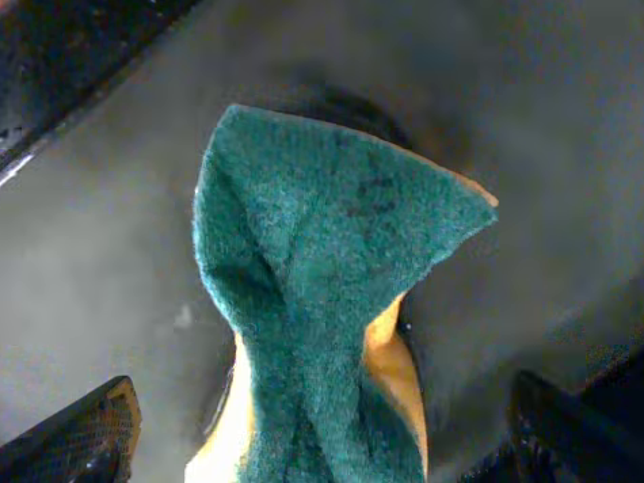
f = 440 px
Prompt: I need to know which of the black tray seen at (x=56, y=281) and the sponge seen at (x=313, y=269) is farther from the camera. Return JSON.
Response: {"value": "black tray"}

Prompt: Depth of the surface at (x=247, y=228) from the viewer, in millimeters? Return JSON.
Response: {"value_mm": 106}

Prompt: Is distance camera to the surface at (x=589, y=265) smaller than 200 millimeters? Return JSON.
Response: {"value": true}

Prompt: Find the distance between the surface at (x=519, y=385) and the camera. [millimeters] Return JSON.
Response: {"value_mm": 91}

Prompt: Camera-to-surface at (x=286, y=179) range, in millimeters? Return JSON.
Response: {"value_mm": 101}

